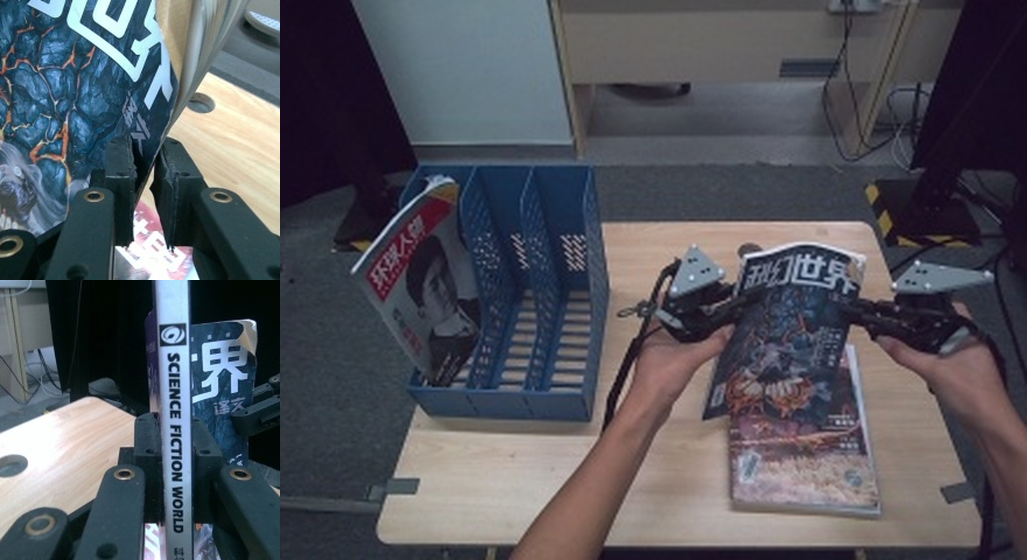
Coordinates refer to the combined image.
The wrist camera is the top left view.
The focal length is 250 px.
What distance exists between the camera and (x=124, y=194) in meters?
0.075

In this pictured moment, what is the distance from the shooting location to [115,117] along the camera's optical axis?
11.4 cm

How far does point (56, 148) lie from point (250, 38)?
1.964 metres

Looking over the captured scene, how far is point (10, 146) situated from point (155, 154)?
0.122 meters

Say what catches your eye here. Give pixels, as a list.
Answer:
- cover (19, 87)

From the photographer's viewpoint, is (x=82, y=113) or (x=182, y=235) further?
(x=82, y=113)

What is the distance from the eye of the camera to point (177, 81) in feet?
0.273

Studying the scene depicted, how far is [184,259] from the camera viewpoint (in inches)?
9.19

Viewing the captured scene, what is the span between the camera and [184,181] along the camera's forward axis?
0.249ft

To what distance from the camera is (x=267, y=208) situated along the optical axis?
0.308m

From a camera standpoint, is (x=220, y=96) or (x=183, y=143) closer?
(x=183, y=143)

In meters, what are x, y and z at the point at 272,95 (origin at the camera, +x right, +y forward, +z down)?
(0.713, 1.427, -0.243)

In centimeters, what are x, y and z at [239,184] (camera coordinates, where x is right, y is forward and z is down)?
(12.3, 32.5, 5.6)

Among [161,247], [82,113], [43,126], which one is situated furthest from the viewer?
[161,247]

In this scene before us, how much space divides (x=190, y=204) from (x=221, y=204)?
12 millimetres

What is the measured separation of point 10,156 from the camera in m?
0.174

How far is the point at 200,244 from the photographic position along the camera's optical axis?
72mm
